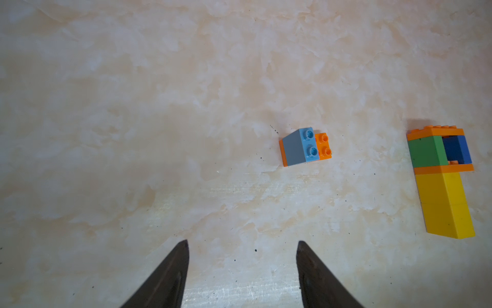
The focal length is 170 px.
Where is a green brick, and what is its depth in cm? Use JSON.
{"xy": [428, 152], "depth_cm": 24.3}
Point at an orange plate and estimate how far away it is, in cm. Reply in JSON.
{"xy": [431, 131], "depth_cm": 24.0}
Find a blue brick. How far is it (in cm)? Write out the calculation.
Location: (299, 142)
Edges: (297, 130), (303, 162)
Size in the image = √((303 - 297)² + (162 - 130)²) = 33 px
Physical size ≈ 3.1 cm
Depth = focal length · physical size / size in the image = 170 · 3.1 / 33 = 16.0 cm
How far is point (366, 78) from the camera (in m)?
0.270
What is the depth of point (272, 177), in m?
0.207
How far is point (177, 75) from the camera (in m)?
0.203
